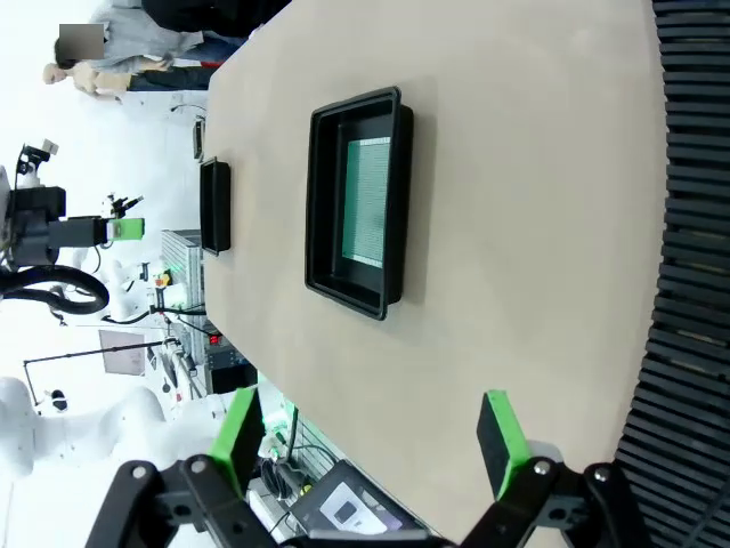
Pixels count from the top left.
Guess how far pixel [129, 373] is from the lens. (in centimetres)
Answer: 272.3 centimetres
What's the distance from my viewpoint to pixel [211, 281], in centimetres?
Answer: 90.4 centimetres
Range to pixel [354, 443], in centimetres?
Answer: 44.8 centimetres
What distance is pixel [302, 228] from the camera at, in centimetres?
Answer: 50.1 centimetres
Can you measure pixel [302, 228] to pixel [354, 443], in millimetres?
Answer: 266 millimetres
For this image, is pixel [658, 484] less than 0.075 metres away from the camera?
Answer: no
